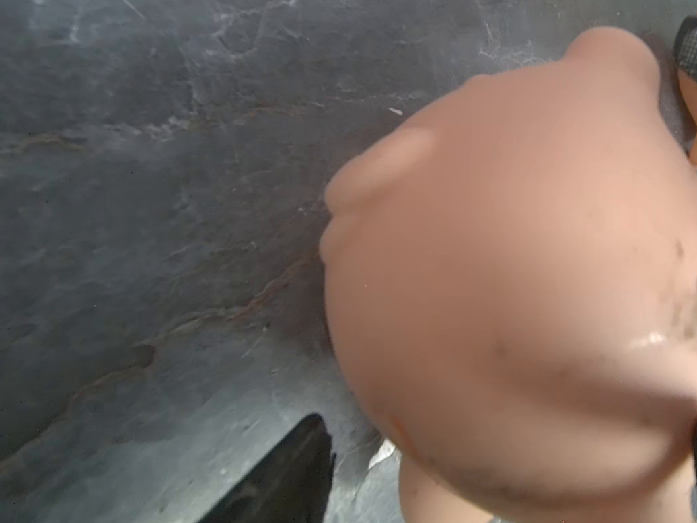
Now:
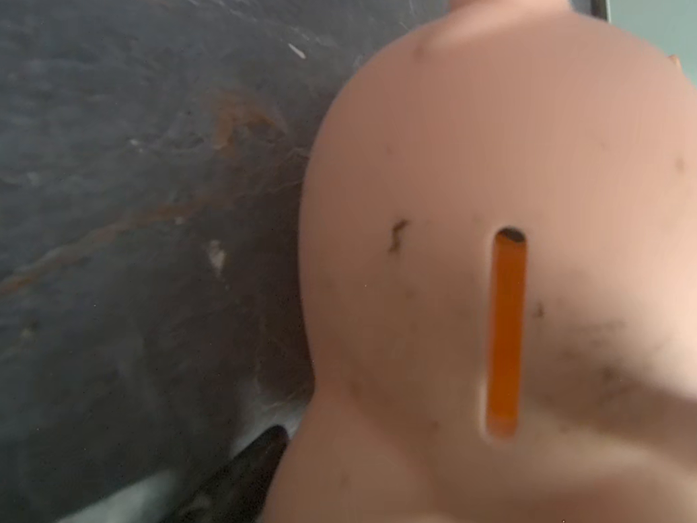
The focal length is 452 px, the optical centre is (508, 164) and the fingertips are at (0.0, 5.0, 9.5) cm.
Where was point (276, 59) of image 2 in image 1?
[381, 123]
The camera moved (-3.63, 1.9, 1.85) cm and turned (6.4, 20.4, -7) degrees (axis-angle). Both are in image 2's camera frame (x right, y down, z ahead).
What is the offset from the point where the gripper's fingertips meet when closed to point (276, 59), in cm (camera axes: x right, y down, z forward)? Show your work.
Match in image 1: (381, 123)
Lens distortion: small
Corrected for the turn = (381, 123) rotated by (-6.4, -20.4, 7) degrees = (185, 142)
Disparity in x = 185 − 276 = -91 px
Pixels from centre = 185 − 508 = -323 px
Depth = (focal length × move right − pixels from centre × move ahead) / disparity = (452 × (-3.63) − (-323) × 1.85) / (-91) = (-1640.76 − (-597.55)) / (-91) = -1043.21 / (-91) = 11.5 cm
Right of the camera ≈ -6.0 cm
Down from the camera ≈ -2.5 cm
Offset = (right, down, depth) − fingertips = (-6.0, -2.5, 11.5) − (0.0, 5.0, 9.5) = (-6.0, -7.5, 2.0) cm
Between the fingers? no
